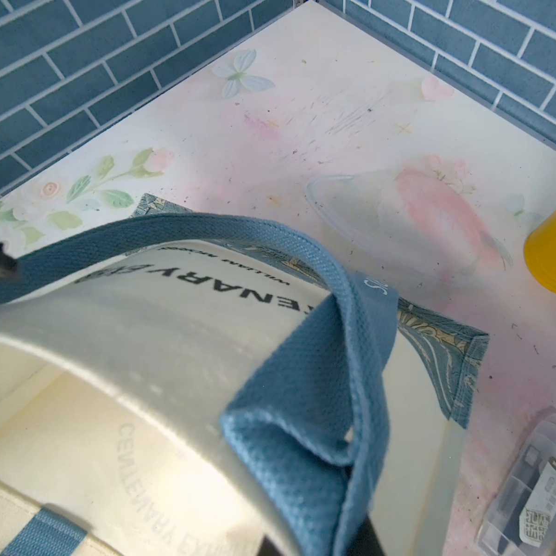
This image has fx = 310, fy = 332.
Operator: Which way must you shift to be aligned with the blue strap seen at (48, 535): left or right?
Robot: left
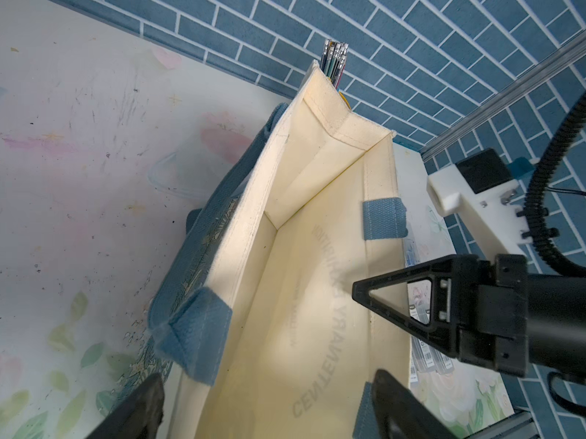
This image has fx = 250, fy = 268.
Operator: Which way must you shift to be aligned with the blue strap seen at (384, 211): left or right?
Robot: right
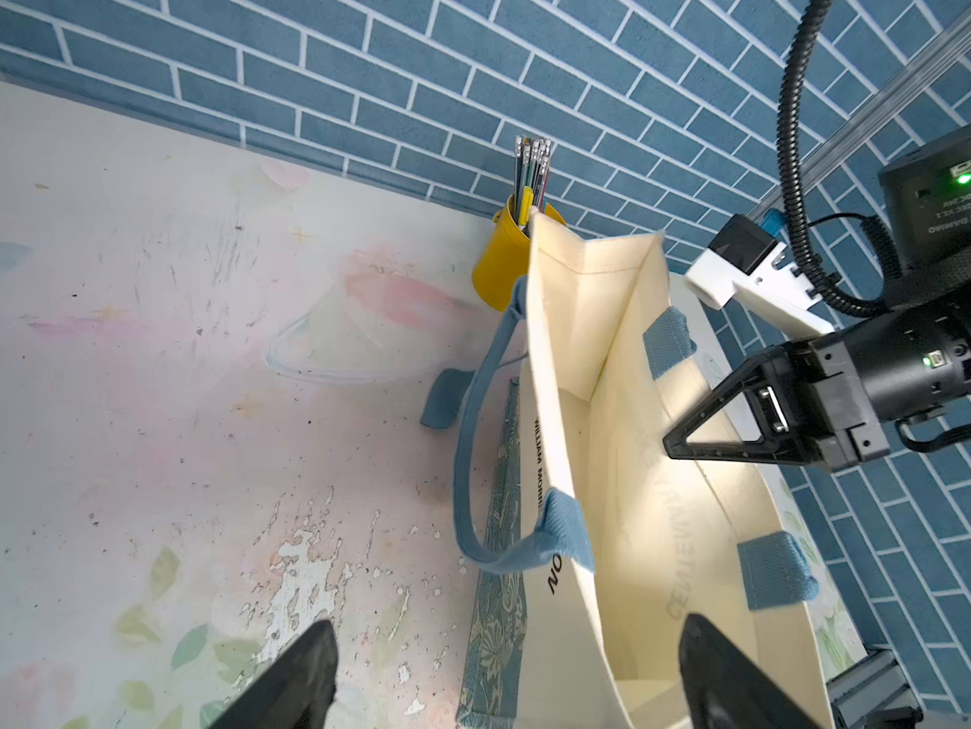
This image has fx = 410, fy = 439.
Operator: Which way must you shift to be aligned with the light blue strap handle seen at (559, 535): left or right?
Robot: right
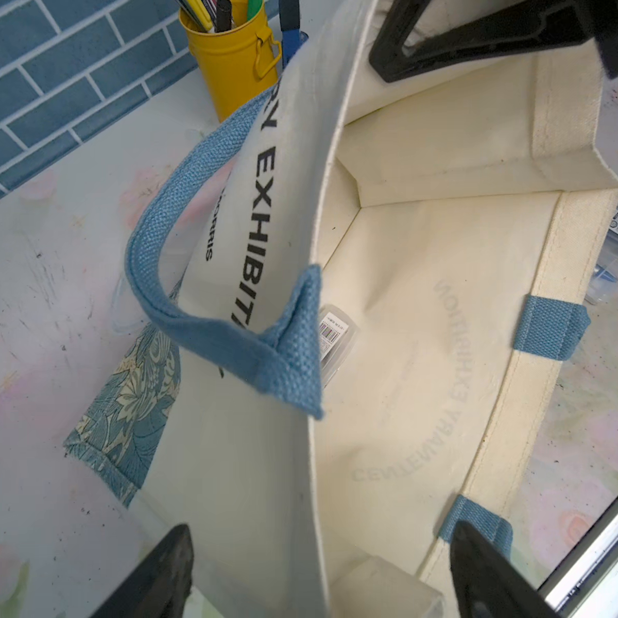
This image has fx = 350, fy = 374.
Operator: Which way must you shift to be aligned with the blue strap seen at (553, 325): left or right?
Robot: right
